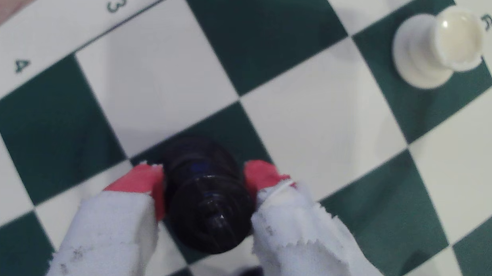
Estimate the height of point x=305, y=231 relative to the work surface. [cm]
Its height is 5.2 centimeters.

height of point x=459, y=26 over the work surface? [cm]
Its height is 3.4 centimeters.

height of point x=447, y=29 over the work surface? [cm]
Its height is 3.4 centimeters.

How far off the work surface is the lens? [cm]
It's 14.1 centimeters up.

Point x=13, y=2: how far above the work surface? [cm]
It's 0.0 centimeters up.

